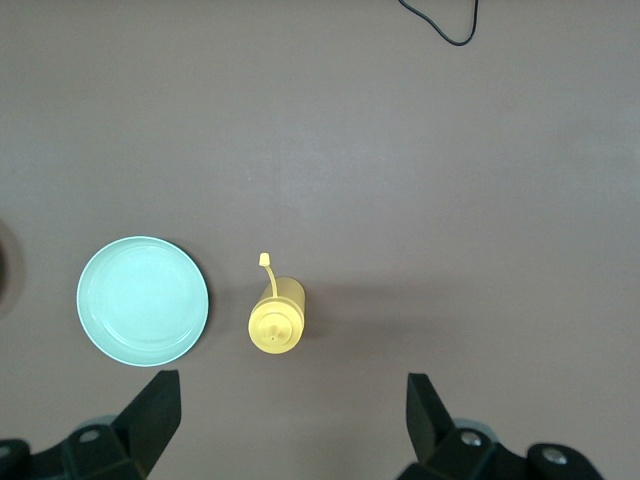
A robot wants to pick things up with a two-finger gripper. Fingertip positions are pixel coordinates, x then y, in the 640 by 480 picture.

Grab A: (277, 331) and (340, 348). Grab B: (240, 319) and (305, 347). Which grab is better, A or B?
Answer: B

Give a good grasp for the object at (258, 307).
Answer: [[250, 305], [309, 322]]

